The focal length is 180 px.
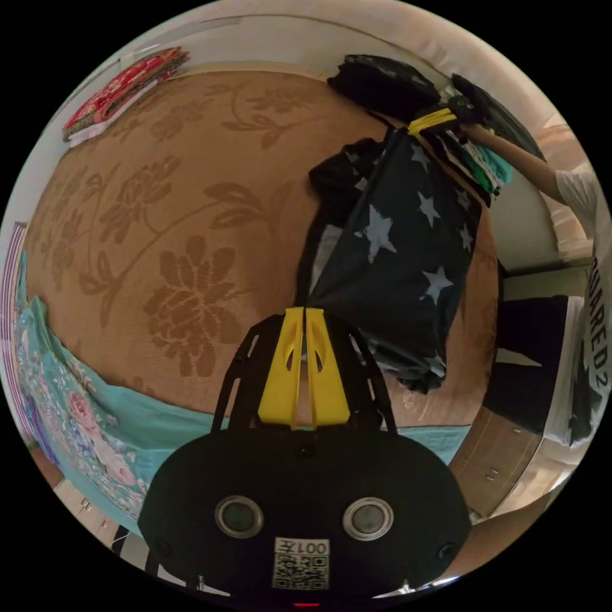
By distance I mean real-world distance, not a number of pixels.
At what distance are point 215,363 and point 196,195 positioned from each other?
0.827ft

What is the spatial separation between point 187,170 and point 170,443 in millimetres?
434

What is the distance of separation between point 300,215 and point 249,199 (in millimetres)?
81

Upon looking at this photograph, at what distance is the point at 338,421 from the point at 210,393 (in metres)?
0.224

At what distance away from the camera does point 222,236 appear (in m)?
0.222

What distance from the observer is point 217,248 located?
0.221 metres

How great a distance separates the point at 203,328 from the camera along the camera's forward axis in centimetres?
21.6

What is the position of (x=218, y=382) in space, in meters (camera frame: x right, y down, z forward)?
(-0.122, 0.095, 0.219)

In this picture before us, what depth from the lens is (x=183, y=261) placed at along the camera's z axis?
8.29 inches

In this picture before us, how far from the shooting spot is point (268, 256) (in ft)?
0.777

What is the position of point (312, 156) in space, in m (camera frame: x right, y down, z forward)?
(0.007, -0.278, 0.250)

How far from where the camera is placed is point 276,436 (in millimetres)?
50

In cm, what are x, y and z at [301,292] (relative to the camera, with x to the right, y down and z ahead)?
(-0.8, -2.6, 23.9)

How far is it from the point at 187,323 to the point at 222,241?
0.400 feet

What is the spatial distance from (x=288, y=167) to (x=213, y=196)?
0.431 ft

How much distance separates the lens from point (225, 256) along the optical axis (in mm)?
224

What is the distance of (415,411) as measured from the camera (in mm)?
286

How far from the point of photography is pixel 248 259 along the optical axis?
231 millimetres
